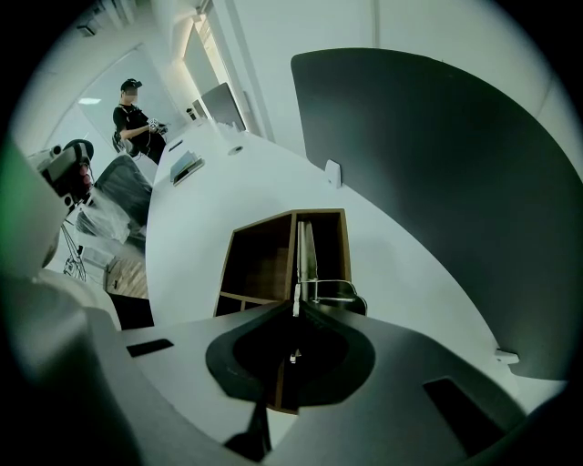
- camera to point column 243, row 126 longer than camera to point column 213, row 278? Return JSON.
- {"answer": true}
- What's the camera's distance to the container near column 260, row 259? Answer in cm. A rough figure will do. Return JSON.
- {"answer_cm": 24}
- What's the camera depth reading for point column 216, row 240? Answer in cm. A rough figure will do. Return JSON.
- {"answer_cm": 30}
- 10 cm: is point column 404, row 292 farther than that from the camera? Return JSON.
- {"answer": true}
